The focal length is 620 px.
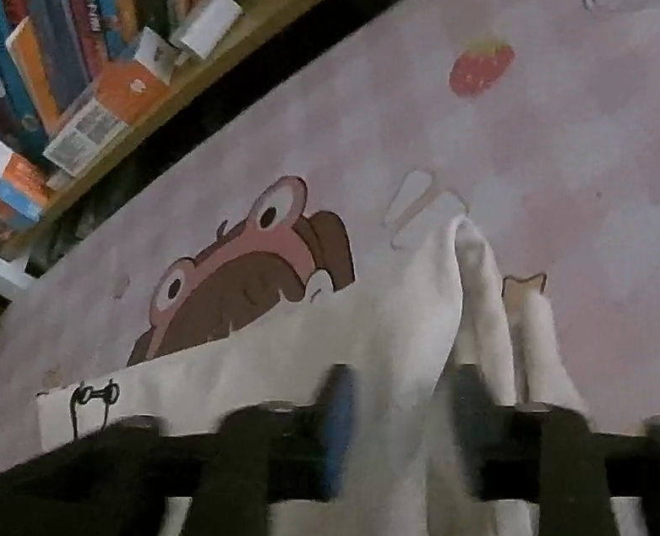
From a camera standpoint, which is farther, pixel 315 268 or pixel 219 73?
pixel 219 73

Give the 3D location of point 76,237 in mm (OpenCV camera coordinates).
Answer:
(-278, -30, 653)

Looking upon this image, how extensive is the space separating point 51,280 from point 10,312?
0.352ft

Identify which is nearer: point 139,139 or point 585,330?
point 585,330

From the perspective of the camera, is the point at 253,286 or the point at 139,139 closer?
the point at 253,286

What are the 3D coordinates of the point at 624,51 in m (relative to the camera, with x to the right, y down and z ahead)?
(0.123, -0.091, 0.235)

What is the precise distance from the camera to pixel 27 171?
0.569 meters

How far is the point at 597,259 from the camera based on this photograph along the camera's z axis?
0.204 m

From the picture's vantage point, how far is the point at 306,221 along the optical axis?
0.329 metres

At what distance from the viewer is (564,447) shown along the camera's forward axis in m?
0.079

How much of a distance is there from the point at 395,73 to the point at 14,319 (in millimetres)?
499

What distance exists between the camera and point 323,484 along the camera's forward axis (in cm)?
9.3

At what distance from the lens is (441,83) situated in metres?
0.308

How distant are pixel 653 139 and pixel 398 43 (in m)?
0.187

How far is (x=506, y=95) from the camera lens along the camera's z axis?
27.2cm

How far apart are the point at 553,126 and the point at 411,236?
77 mm

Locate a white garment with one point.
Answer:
(418, 318)

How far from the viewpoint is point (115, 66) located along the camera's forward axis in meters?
0.491
